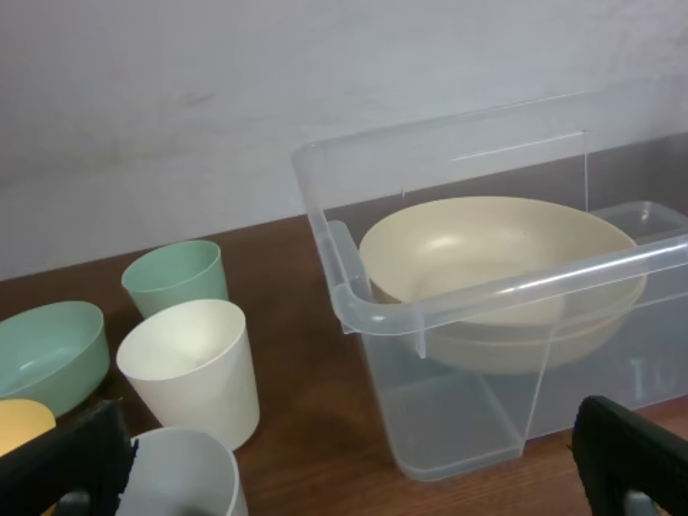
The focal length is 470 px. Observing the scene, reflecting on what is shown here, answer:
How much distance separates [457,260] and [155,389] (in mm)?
268

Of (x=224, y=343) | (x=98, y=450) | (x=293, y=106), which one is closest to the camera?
(x=98, y=450)

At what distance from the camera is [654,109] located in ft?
1.486

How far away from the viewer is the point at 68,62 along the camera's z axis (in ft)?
1.657

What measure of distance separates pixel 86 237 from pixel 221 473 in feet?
1.578

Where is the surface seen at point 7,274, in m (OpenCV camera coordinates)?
(-0.429, 0.021, 0.601)

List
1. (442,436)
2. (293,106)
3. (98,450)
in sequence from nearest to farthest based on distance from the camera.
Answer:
(98,450), (442,436), (293,106)

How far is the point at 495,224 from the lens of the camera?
0.424 metres

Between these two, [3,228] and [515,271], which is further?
[3,228]

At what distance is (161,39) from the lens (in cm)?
50.9

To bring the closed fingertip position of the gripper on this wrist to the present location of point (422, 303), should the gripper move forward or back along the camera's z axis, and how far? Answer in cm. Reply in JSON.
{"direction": "forward", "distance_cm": 9.4}

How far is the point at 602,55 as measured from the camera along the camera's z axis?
1.985 feet

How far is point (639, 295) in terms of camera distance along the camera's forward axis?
8.43 inches

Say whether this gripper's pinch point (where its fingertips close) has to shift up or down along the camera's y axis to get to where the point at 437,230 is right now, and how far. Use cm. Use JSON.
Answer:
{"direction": "up", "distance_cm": 5.9}

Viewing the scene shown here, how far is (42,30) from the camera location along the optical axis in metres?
0.489

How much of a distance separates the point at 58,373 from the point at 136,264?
0.318 feet

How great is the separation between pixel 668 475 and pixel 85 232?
64.9 cm

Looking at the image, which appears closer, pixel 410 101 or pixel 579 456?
pixel 579 456

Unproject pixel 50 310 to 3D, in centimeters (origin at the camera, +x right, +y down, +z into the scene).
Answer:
(-26.4, 4.7, 42.3)

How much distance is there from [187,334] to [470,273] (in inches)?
9.25

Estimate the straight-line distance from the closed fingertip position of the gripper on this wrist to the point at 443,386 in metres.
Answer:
0.141

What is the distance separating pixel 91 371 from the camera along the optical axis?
0.371 m

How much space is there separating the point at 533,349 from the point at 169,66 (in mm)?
489

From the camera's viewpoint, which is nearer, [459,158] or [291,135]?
[459,158]

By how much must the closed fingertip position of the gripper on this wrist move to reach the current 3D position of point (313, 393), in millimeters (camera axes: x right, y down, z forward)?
(-24, 66, 249)

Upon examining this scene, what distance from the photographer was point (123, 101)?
531 millimetres

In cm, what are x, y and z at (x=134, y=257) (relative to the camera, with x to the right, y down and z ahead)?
(-27.0, -0.1, 60.5)
